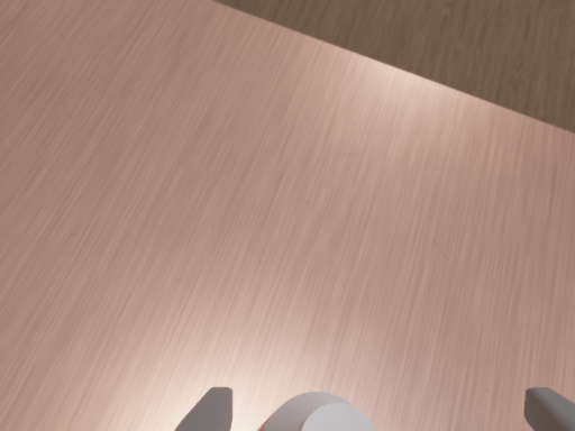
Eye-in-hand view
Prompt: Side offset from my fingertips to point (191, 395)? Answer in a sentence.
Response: The horizontal offset in the image from the tool tip to point (191, 395) is 0.075 m to the left.

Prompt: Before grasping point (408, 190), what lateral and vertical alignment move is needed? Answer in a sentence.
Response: To aim the arm at point (408, 190), jog it 0.068 m to the right and 0.017 m up.

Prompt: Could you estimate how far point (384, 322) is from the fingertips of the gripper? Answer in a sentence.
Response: The gap between the jaw tips and point (384, 322) is about 0.227 m.

